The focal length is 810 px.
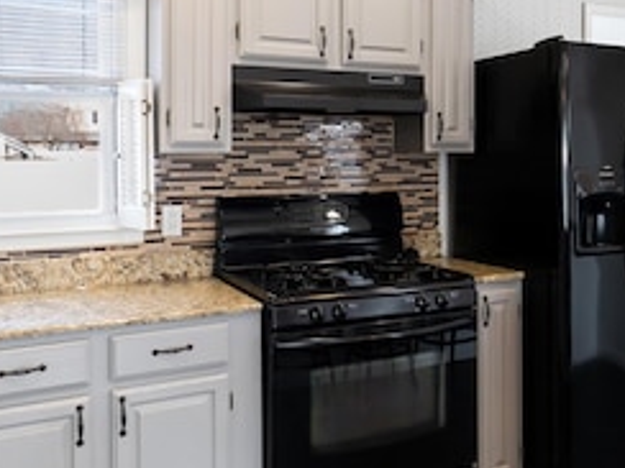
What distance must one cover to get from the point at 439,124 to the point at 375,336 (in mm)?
960

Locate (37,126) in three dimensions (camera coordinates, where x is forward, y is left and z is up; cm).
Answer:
(311, 95, 40)

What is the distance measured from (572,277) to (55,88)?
6.58 feet

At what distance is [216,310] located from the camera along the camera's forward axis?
105 inches

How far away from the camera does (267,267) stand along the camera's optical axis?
325cm

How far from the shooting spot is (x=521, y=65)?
10.1 ft

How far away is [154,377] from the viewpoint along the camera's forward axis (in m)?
2.63

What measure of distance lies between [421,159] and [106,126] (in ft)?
4.23

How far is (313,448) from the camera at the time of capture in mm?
2766

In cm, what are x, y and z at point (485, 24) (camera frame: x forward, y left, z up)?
(368, -82, 100)

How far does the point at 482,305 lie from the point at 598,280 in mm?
454

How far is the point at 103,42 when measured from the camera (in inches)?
123

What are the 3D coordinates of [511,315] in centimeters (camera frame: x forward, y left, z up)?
(314, -79, -32)

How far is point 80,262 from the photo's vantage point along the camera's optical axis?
3.10 m

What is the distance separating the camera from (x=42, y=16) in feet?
10.0

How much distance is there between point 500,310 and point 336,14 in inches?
51.6

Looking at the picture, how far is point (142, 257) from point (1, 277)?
1.47 ft

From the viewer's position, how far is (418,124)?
327cm
